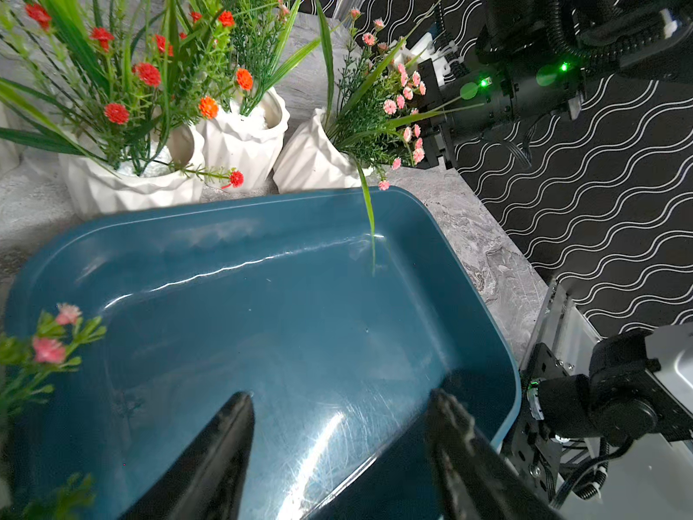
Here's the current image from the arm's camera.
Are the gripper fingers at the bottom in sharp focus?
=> No, they're blurry.
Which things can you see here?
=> I can see a blue tray, white pots with artificial-looking flowers, black robot arm parts, gripper fingers and a dark wall with wavy lines.
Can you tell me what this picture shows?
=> A robot gripper is held over an empty blue tray on a grey marbled surface, with flowers in white pots behind it and other robotic equipment on the right.
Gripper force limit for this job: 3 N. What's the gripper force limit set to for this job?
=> The gripper force limit is 3 N.
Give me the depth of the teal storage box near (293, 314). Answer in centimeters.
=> 28.2 cm
